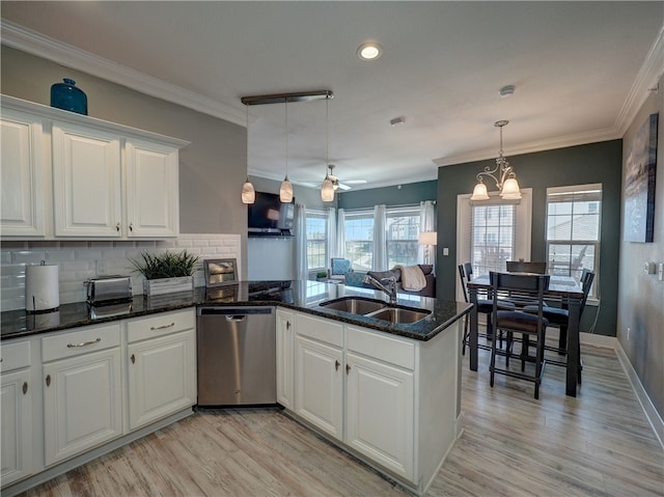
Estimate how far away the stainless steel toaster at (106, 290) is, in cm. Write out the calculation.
Edges: (86, 292), (132, 288)
True span ~ 34.9 cm
Apparent span = sqrt((132 - 86)**2 + (292 - 288)**2) = 46 px
Focal length ~ 300 px
Distance = focal length * true span / apparent span = 300 * 34.9 / 46 = 227.6 cm
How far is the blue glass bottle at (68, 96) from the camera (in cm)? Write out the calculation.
Edges: (49, 96), (87, 96)
True span ~ 25.2 cm
Apparent span = 87 - 49 = 38 px
Distance = focal length * true span / apparent span = 300 * 25.2 / 38 = 198.9 cm
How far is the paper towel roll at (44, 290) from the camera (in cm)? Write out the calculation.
Edges: (42, 262), (42, 311)
True span ~ 31.8 cm
Apparent span = 311 - 262 = 49 px
Distance = focal length * true span / apparent span = 300 * 31.8 / 49 = 194.7 cm
